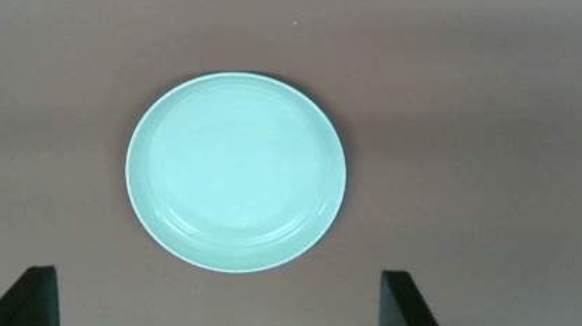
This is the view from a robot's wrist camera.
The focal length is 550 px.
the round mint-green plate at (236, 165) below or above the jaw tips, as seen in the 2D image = above
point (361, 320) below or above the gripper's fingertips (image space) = below
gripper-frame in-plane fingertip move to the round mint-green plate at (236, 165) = left by 0.8 cm, down by 5.8 cm
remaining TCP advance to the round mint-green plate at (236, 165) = 34.7 cm
